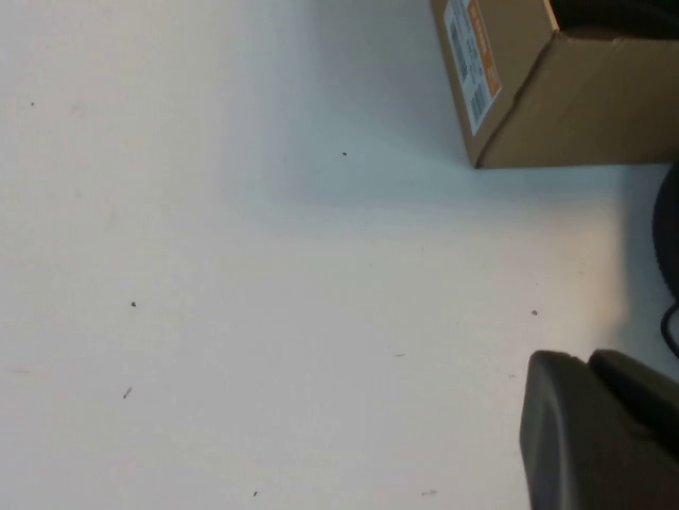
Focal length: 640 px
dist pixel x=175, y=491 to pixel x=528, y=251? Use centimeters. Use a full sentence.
The distance of pixel x=175, y=491 from pixel x=528, y=251 is about 26.0 centimeters.

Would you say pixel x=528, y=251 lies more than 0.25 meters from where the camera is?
yes

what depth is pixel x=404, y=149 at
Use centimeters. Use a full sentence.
Pixel x=404, y=149 lies at roughly 44.4 centimeters from the camera.

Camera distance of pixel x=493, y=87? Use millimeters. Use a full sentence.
Pixel x=493, y=87 appears at a camera distance of 400 millimeters.

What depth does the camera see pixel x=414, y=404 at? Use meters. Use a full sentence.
The camera sees pixel x=414, y=404 at a depth of 0.368 meters.

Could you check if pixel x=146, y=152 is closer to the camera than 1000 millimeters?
yes

